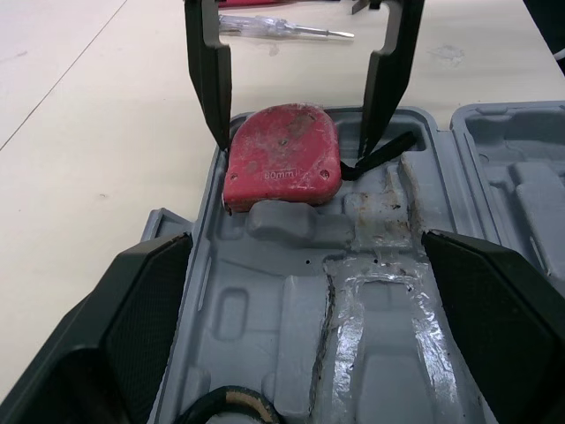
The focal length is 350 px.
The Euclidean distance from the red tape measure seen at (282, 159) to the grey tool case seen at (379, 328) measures 0.091 m.
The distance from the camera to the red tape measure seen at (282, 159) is 0.177 m.
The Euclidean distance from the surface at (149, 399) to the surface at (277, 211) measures 0.106 m.
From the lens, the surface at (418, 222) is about 0.161 m away.
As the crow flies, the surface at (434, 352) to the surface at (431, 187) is 0.077 m.
